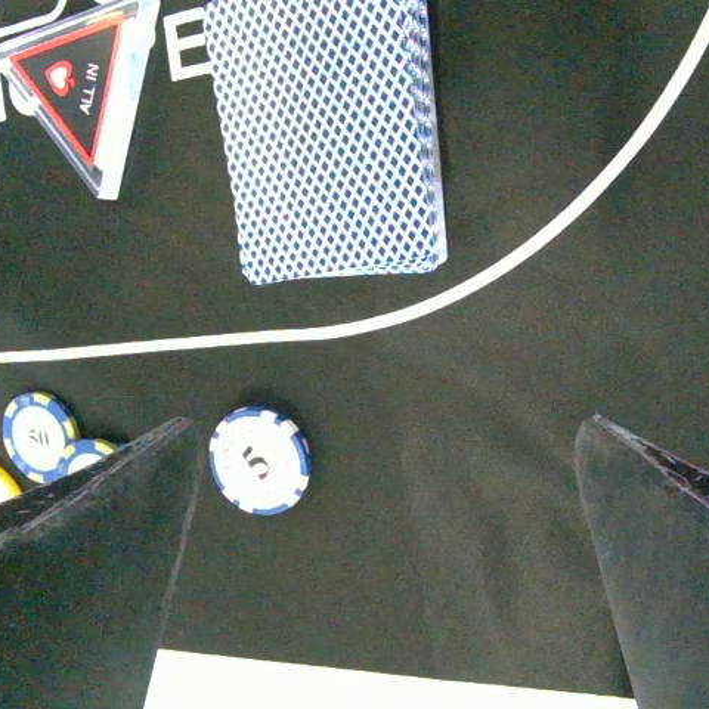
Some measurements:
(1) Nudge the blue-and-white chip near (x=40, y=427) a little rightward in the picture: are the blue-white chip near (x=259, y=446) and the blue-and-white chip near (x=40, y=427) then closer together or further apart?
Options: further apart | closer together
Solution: closer together
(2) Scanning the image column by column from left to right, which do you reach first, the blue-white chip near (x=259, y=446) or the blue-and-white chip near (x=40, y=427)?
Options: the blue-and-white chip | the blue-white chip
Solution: the blue-and-white chip
